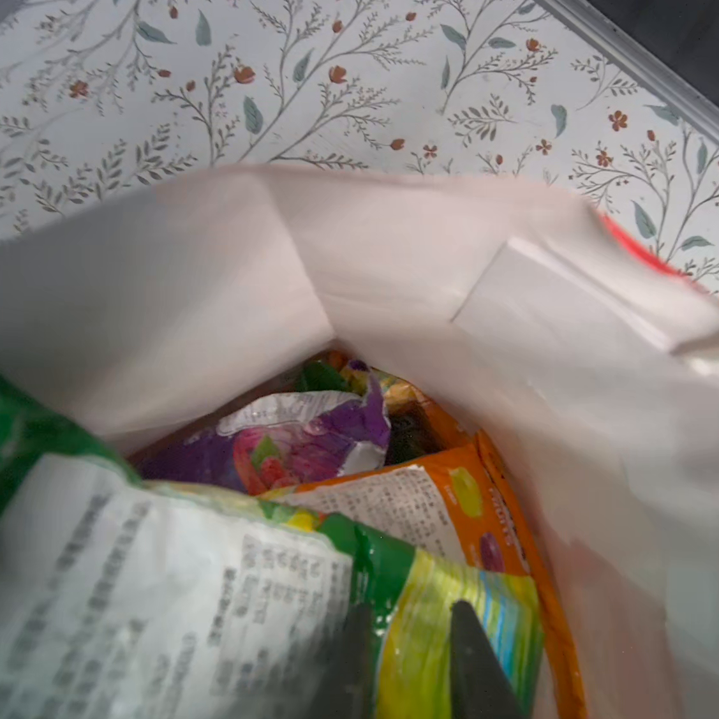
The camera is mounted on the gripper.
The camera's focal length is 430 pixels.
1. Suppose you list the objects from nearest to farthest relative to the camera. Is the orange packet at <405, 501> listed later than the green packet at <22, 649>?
yes
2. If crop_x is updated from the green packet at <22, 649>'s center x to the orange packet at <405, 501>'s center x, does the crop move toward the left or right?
right
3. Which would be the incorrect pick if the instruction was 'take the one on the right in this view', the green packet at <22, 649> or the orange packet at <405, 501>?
the green packet
